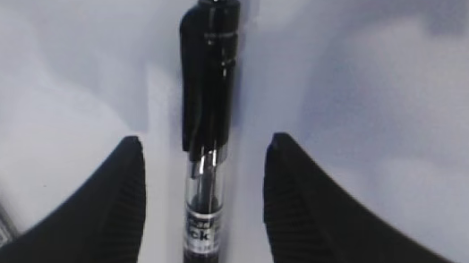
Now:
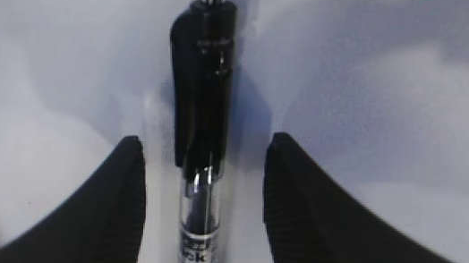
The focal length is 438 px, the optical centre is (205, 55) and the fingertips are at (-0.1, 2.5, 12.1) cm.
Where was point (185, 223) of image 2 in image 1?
[191, 203]
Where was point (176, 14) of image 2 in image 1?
[186, 9]
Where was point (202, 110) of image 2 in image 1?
[208, 96]
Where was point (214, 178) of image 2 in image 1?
[218, 160]
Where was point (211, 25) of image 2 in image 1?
[217, 19]
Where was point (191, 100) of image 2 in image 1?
[197, 87]
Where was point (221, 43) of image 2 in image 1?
[226, 35]
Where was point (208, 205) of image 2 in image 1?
[213, 186]
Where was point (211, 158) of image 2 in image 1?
[215, 144]
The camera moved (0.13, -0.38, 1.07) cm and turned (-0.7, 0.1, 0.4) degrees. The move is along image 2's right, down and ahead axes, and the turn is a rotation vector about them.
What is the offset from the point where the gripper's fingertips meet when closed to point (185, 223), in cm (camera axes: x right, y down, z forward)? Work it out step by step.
Match in image 1: (191, 203)
Lens distortion: small
Corrected for the turn = (191, 203) rotated by (0.7, -0.1, -0.4) degrees = (191, 197)
Disparity in y = 197 - 223 = -26 px
Pixels from centre = 197 - 55 = 142 px
Depth = (focal length * move down - pixels from centre * move ahead) / disparity = (438 * (-0.38) - 142 * 1.07) / (-26) = (-166.44 - 151.94) / (-26) = -318.38 / (-26) = 12.2 cm
Right of the camera = (x - centre x) * depth / focal length = (185 - 205) * 12.2 / 438 = -0.6 cm
Down from the camera = (y - centre y) * depth / focal length = (223 - 55) * 12.2 / 438 = 4.7 cm
Offset = (right, down, depth) - fingertips = (-0.6, 4.7, 12.2) - (-0.1, 2.5, 12.1) = (-0.5, 2.2, 0.1) cm
Between the fingers? no
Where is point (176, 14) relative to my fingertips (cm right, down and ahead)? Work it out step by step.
Match in image 1: (186, 9)
Lens distortion: small
Corrected for the turn = (186, 9) rotated by (0.7, -0.1, -0.4) degrees = (185, 4)
Disparity in y = 4 - 14 = -10 px
Pixels from centre = 4 - 55 = -51 px
Depth = (focal length * move down - pixels from centre * move ahead) / disparity = (438 * (-0.38) - (-51) * 1.07) / (-10) = (-166.44 - (-54.57)) / (-10) = -111.87 / (-10) = 11.2 cm
Right of the camera = (x - centre x) * depth / focal length = (176 - 205) * 11.2 / 438 = -0.7 cm
Down from the camera = (y - centre y) * depth / focal length = (14 - 55) * 11.2 / 438 = -1.0 cm
Offset = (right, down, depth) - fingertips = (-0.7, -1.0, 11.2) - (-0.1, 2.5, 12.1) = (-0.6, -3.5, -0.9) cm
Between the fingers? no
